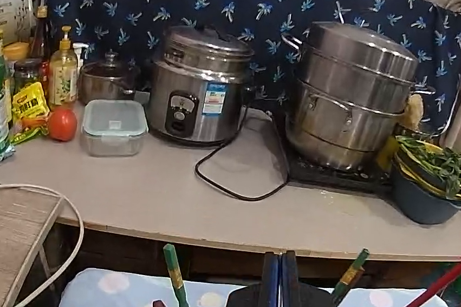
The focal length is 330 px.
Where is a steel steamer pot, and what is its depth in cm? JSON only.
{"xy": [355, 77], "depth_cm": 66.9}
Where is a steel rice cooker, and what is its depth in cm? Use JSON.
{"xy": [202, 77], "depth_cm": 69.7}
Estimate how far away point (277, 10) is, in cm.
90.1
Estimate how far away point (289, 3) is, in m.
0.89
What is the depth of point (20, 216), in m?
0.40
